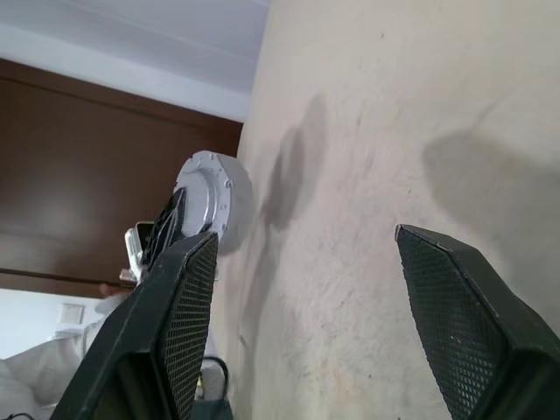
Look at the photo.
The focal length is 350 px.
the spot at pixel (388, 94) vs the spot at pixel (497, 241) farther: the spot at pixel (388, 94)
the spot at pixel (326, 120) vs the spot at pixel (416, 287) farther: the spot at pixel (326, 120)
the spot at pixel (430, 232) vs the housing at (211, 201) farther: the housing at (211, 201)
the spot at pixel (374, 101) vs the spot at pixel (500, 185) farther: the spot at pixel (374, 101)
est. distance the housing at (211, 201) to the spot at pixel (388, 94): 6 inches
distance from the spot at pixel (500, 185) to the spot at pixel (374, 101): 4 inches
Euclidean the spot at pixel (326, 120)–the spot at pixel (497, 241): 7 inches
